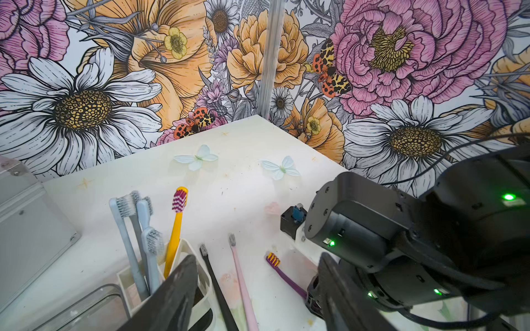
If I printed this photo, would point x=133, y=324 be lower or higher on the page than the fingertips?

lower

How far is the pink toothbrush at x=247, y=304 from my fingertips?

0.241 metres

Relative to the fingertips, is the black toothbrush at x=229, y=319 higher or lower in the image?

lower

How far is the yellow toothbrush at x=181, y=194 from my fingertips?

0.133 metres

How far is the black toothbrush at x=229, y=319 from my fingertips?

0.237 metres

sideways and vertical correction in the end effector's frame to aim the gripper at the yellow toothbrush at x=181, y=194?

left: 0.083 metres, down: 0.032 metres

